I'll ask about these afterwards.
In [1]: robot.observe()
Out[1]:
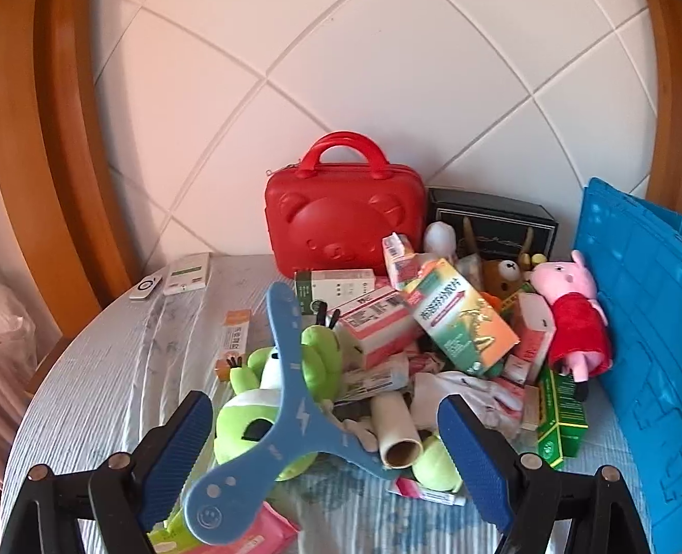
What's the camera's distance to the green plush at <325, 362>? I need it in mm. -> 342
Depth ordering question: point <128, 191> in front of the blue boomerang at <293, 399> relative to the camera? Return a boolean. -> False
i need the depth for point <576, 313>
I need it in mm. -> 345
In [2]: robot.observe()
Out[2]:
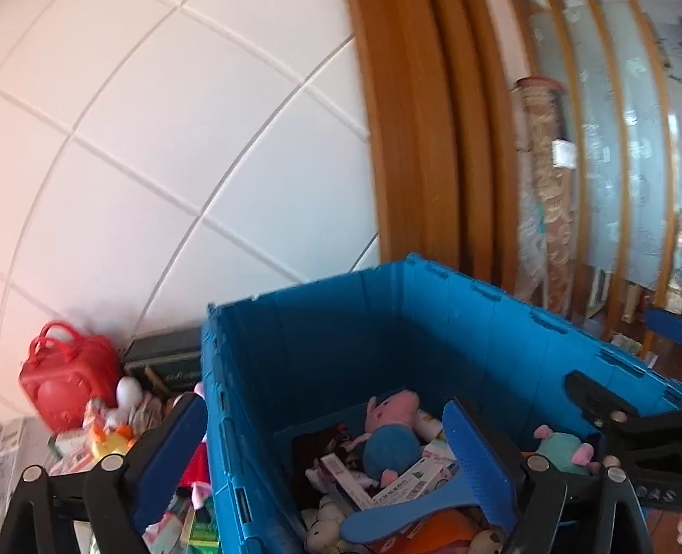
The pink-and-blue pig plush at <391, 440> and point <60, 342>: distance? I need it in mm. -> 689
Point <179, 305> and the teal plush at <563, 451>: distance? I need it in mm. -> 809
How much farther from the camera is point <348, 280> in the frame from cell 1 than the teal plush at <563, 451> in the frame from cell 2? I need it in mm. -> 286
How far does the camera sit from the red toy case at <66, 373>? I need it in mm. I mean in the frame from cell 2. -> 458
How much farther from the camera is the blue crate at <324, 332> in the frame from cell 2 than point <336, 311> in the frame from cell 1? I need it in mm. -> 193
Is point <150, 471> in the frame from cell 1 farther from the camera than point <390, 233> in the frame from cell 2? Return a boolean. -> False
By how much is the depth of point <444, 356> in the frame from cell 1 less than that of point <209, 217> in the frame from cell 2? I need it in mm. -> 277
